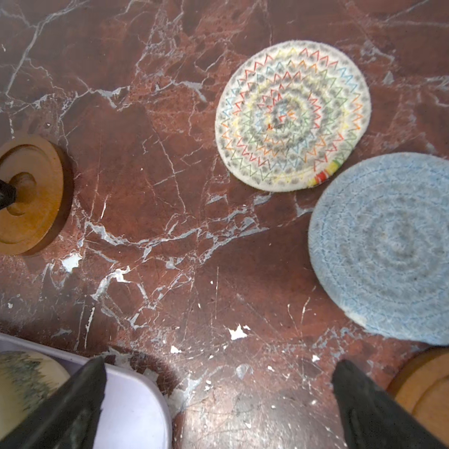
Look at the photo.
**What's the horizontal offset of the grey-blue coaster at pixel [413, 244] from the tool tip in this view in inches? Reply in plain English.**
Around 5in to the right.

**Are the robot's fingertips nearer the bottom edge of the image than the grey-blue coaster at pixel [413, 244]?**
Yes.

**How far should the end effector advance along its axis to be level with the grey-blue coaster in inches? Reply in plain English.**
3in more.

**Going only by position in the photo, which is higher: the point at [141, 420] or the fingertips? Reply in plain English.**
In the photo, the fingertips appear higher than the point at [141, 420].

